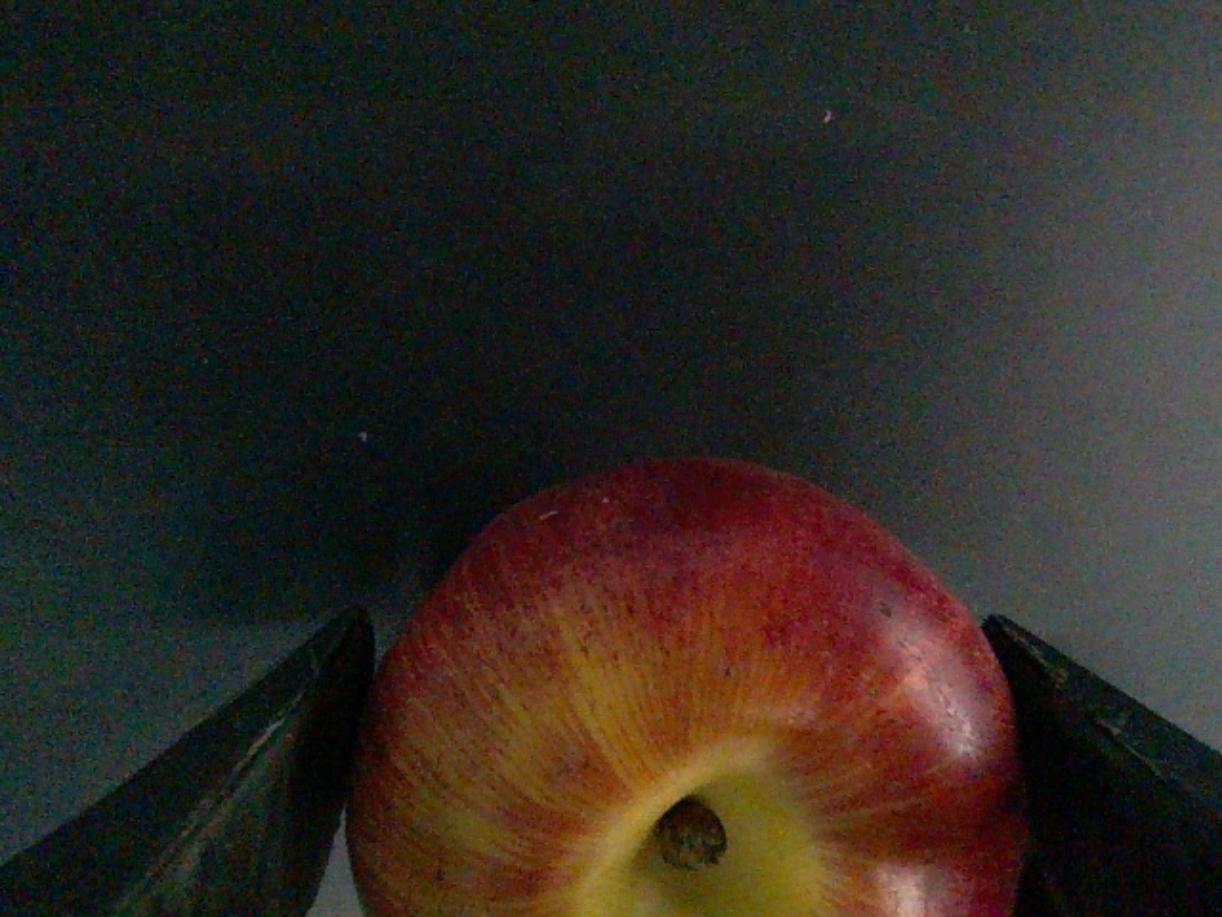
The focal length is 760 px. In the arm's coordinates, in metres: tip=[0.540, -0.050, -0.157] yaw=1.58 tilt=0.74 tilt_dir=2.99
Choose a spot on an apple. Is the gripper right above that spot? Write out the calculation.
Apple: pixel (688, 650)
Going straight down, the gripper lands at: (671, 638)
Gap right in the picture ≈ -0.005 m, ignoring height (the point only appears right of the landing spot because of the viewpoint)
Gap up in the picture ≈ -0.001 m
Picture right, in the arm's axes = (cos(yaw), sin(yaw)) = (cos(1.58), sin(1.58)) = (-0.009, 1.000)
Picture up, in the arm's axes = (-sin(yaw), cos(yaw)) = (-1.000, -0.009)
Move = gap right × picture right + gap up × picture up = -0.005 × (-0.009, 1.000) + (-0.001) × (-1.000, -0.009) = (0.001, -0.005) m
New position = tip + move = (0.540, -0.050) + (0.001, -0.005) = (0.541, -0.055) m
Length of the move = √(0.001² + (-0.005)²) = 0.005 m
Lined up (within 0.02 m)? 0.005 < 0.02, so yes
